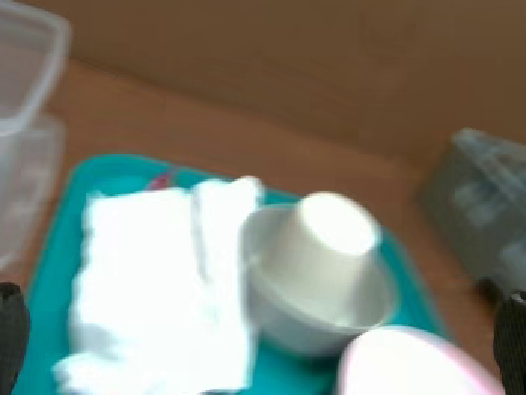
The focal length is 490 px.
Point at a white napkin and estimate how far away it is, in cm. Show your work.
Pixel: (163, 332)
Edges: (73, 288), (245, 295)
Size in the image = sqrt((245 - 73)^2 + (295 - 288)^2) = 172 px
Real size: about 10.7 cm
Depth = focal length * real size / size in the image = 490 * 10.7 / 172 = 30.5 cm
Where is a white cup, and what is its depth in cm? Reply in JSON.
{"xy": [314, 264], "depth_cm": 30.9}
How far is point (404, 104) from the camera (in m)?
0.682
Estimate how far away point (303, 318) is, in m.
0.299
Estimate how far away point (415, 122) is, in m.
0.700
